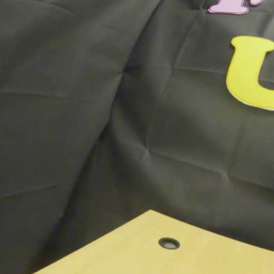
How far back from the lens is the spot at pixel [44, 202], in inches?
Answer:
32.2
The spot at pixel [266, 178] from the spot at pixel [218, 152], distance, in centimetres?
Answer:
21.5
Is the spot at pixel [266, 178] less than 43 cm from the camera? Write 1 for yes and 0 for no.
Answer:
0
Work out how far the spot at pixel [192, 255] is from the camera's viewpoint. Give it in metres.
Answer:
0.499
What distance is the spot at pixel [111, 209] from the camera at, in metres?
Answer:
1.051
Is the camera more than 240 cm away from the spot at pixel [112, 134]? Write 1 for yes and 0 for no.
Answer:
0
